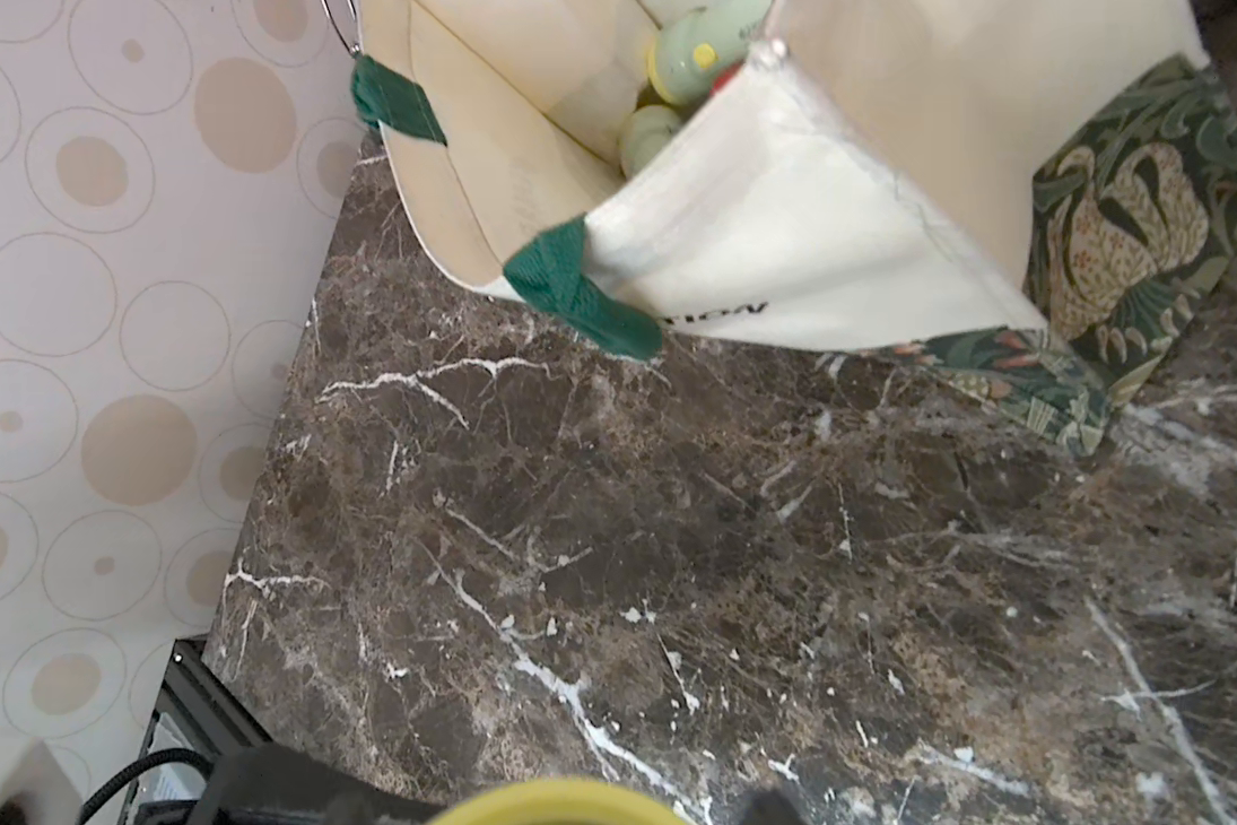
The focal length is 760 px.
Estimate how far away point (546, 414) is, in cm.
52.6
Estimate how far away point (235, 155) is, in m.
0.782
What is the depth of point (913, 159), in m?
0.209
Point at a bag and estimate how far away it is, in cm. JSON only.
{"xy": [973, 182], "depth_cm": 23.4}
